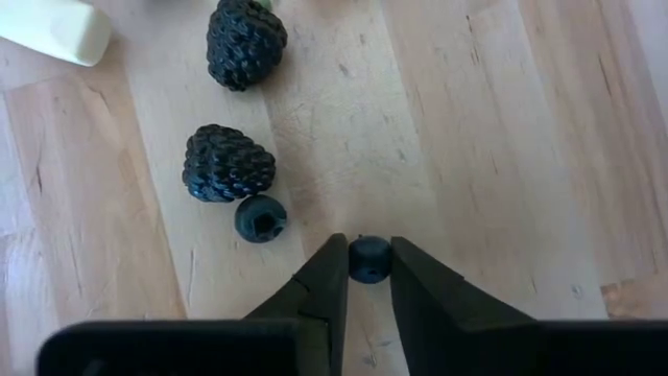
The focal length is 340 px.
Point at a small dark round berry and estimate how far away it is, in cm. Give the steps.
Position in the image: (367, 259)
Edge pixels: (370, 236), (370, 283)
Size in pixels = 283 - 236 = 47 px
Physical size ≈ 1.4 cm
Depth = focal length × physical size / size in pixels = 340 × 1.4 / 47 = 10.1 cm
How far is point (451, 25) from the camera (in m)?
0.111
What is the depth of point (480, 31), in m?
0.111
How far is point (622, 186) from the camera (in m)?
0.109
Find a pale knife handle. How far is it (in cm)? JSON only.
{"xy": [57, 25], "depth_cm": 10.1}
